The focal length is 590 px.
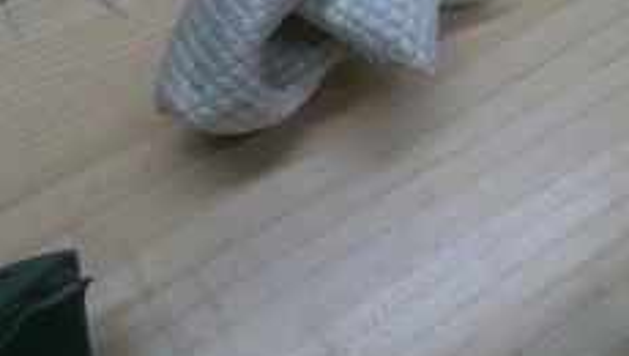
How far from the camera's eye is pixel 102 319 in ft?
0.32

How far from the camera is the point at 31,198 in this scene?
110mm

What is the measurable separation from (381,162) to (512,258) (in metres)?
0.03

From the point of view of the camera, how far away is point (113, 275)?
10.2 cm

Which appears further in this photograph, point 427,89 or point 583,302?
point 427,89

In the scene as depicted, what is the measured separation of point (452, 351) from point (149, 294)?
0.170 ft

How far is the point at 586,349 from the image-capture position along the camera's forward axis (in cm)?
9.5

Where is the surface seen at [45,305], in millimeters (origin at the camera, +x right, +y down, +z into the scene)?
(-34, 16, 73)

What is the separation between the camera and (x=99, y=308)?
0.10m

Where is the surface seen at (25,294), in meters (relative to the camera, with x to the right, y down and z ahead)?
(-0.036, 0.014, 0.072)

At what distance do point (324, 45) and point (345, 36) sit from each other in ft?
0.03

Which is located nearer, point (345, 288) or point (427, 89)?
point (345, 288)

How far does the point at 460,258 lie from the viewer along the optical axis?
10.3cm

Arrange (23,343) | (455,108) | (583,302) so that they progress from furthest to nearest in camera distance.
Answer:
(455,108) → (583,302) → (23,343)

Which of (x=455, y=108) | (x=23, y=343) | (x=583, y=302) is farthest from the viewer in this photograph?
(x=455, y=108)

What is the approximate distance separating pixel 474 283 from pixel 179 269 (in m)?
0.05

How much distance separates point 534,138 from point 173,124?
0.233 feet

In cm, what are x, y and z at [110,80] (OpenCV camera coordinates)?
(-4.2, -2.0, 12.5)

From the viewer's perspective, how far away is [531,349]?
0.10 m

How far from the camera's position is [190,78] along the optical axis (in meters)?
0.10

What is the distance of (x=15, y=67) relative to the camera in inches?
5.00
